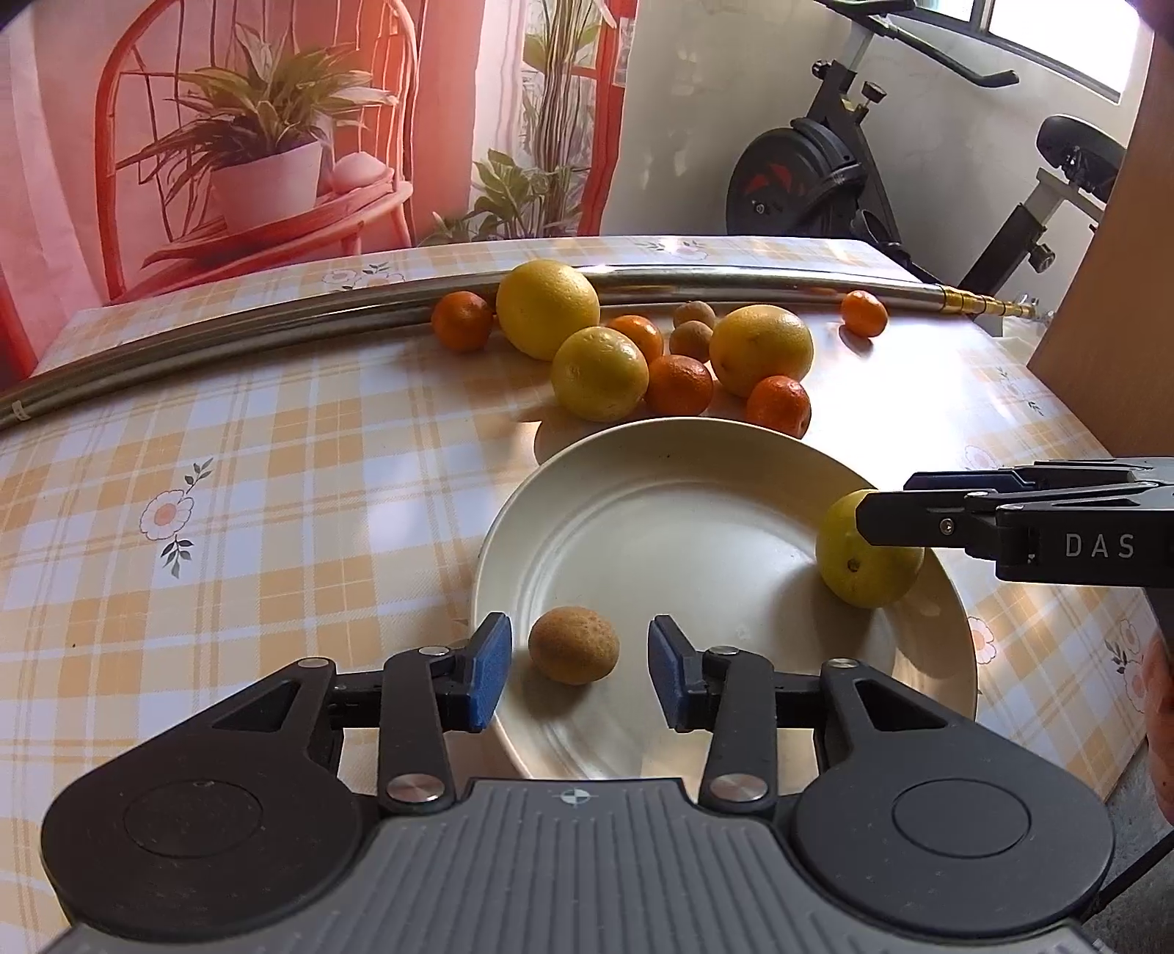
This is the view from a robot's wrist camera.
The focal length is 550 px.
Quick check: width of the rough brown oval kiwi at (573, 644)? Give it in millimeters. 28 millimeters
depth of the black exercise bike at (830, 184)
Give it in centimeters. 97.0 centimeters
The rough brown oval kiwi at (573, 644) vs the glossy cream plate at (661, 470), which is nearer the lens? The rough brown oval kiwi
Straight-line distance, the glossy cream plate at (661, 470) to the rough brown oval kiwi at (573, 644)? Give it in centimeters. 11.0 centimeters
